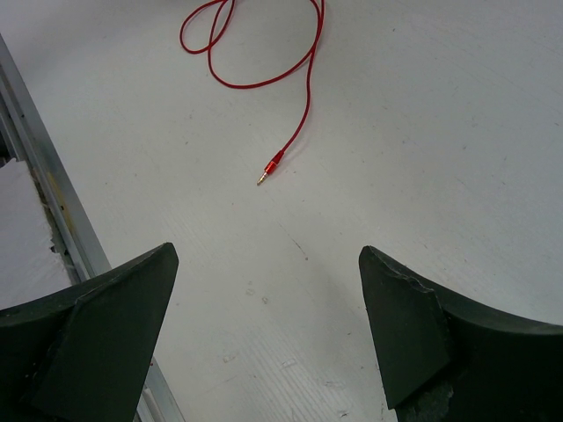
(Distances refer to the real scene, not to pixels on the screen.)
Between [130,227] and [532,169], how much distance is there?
360mm

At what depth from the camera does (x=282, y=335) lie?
0.27 metres

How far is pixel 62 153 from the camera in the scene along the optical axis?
41.8 centimetres

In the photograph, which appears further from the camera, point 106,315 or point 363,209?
point 363,209

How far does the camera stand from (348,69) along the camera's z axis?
34.1 centimetres

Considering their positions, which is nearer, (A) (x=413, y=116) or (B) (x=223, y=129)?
(A) (x=413, y=116)

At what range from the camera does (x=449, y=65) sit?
311 mm

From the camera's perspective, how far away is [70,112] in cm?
44.2

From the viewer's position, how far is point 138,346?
0.11 m

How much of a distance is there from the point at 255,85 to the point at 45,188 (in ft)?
0.92

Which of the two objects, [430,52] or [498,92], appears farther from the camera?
[430,52]

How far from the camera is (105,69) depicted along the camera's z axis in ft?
1.49

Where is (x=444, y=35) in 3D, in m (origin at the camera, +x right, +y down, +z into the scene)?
(0.155, -0.172, 0.324)

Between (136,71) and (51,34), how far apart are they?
0.21m

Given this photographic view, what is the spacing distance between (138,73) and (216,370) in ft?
1.20

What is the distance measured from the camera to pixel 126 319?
0.335ft

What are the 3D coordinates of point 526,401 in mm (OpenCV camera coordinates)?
(39, 30, 54)
